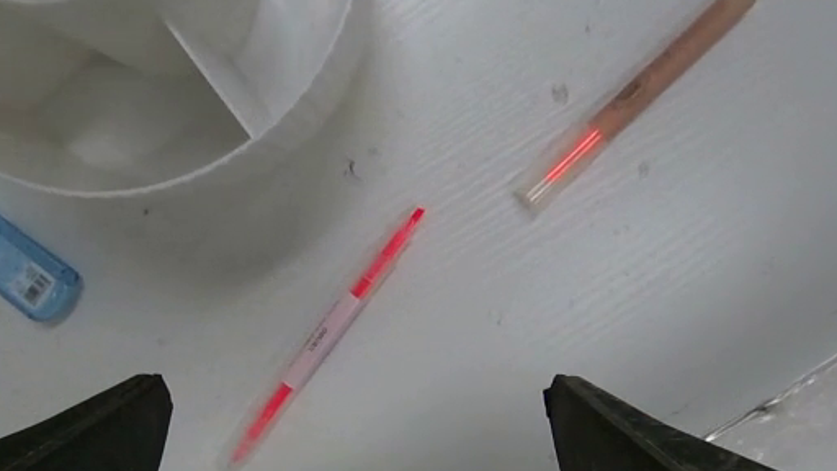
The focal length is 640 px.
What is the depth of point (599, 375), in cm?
27.5
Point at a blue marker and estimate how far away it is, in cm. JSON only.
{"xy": [15, 267], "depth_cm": 25.9}
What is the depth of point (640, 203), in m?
0.261
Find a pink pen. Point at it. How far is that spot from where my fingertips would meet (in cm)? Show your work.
Where the fingertips would meet: at (357, 388), depth: about 14.9 cm
Pink pen: at (347, 309), depth: about 27.2 cm
Ahead = object depth - fingertip depth = 27.2 - 14.9 = 12.3 cm
Right of the fingertips: about -0.9 cm
Down from the fingertips: about -2.0 cm
Straight-line distance = sqrt(ahead^2 + right^2 + down^2) = sqrt(12.3^2 + (-0.9)^2 + (-2.0)^2) = 12.5 cm
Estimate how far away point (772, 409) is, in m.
0.274
